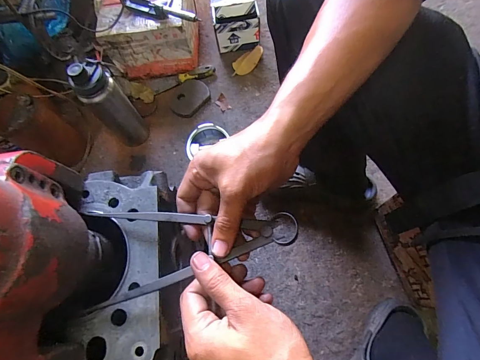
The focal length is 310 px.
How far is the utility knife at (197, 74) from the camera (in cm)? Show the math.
Edges: (178, 79), (215, 68)
True span across the line of sight ≈ 10.9 cm
Span in the image = √((215 - 178)² + (79 - 68)²) = 39 px
Distance from the camera = focal length · true span / span in the image = 310 · 10.9 / 39 = 86.6 cm
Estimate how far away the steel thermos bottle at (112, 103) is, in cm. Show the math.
Edges: (76, 62), (138, 146)
True span across the line of sight ≈ 23.7 cm
Span in the image = √((138 - 76)² + (146 - 62)²) = 104 px
Distance from the camera = focal length · true span / span in the image = 310 · 23.7 / 104 = 70.6 cm
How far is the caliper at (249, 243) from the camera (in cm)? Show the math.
Edges: (85, 216), (294, 216)
True span across the line of sight ≈ 19.3 cm
Span in the image = 294 - 85 = 209 px
Distance from the camera = focal length · true span / span in the image = 310 · 19.3 / 209 = 28.6 cm
